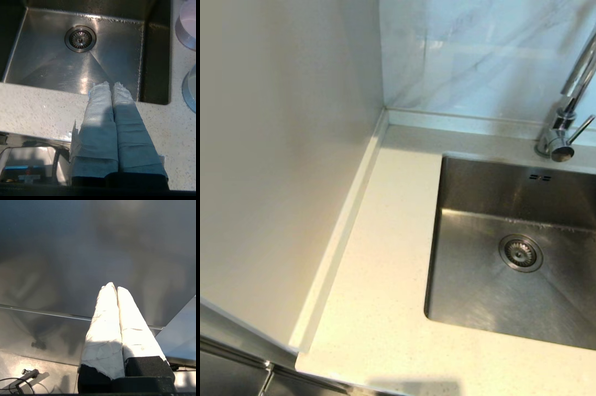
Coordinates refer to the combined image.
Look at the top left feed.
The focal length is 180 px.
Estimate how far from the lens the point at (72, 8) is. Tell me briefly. About 0.665 metres from the camera.
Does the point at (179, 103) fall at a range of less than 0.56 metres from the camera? Yep.
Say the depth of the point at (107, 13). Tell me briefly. About 0.669 metres from the camera.
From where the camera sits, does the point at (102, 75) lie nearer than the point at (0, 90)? Nope.
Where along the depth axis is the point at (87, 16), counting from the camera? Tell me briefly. Estimated at 0.684 metres.
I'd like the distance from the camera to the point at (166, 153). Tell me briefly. 0.331 metres from the camera.
